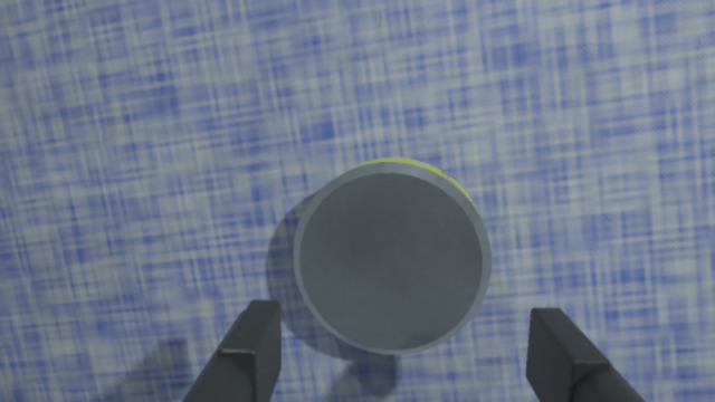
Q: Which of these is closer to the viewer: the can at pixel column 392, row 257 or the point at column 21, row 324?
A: the can at pixel column 392, row 257
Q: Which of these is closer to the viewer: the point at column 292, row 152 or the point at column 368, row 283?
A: the point at column 368, row 283
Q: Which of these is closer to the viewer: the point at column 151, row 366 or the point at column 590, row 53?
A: the point at column 590, row 53
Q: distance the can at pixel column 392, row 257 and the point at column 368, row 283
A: about 16 mm
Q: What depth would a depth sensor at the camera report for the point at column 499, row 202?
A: about 232 mm
